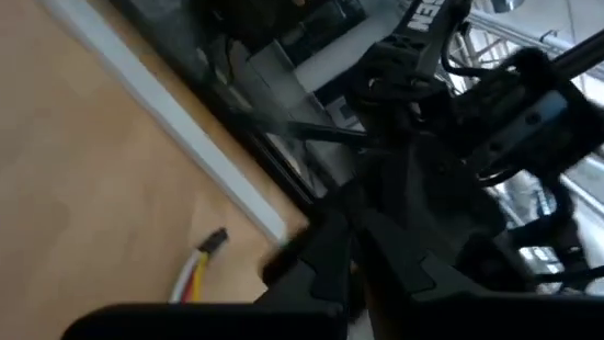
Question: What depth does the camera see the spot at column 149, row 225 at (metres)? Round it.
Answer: About 0.27 metres.

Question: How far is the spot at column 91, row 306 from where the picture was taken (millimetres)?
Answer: 199 millimetres.

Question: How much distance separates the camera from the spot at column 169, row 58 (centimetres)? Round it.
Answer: Looks like 45 centimetres.

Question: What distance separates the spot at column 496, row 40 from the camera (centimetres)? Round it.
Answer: Somewhere near 371 centimetres.

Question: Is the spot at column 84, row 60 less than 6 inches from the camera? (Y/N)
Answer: N

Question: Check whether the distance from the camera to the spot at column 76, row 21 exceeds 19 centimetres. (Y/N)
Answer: Y

